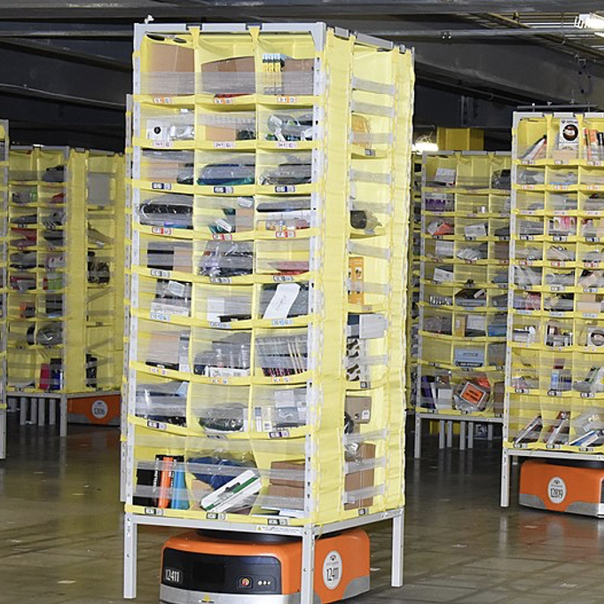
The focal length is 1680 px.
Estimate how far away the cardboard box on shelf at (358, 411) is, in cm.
973.4
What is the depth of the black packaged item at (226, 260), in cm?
935.9
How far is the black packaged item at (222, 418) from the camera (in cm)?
939.1
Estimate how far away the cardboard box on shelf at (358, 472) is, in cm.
974.2
